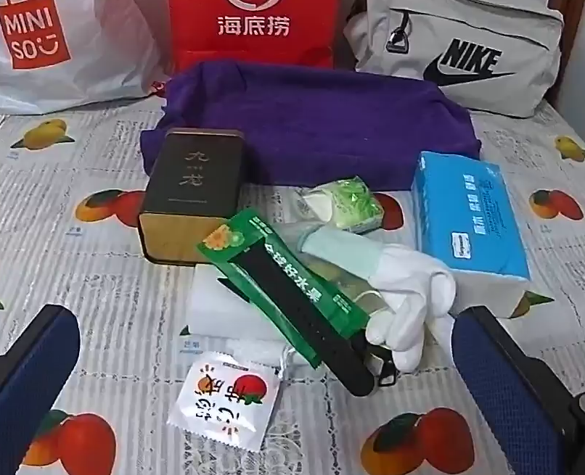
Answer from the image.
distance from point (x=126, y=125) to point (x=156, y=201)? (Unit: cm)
around 22.5 cm

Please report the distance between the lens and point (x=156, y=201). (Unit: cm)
around 33.8 cm

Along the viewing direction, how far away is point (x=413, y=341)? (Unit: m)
around 0.274 m

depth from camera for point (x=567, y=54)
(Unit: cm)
around 71.3 cm

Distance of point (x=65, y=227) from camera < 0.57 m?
yep

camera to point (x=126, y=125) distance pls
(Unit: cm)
around 51.0 cm

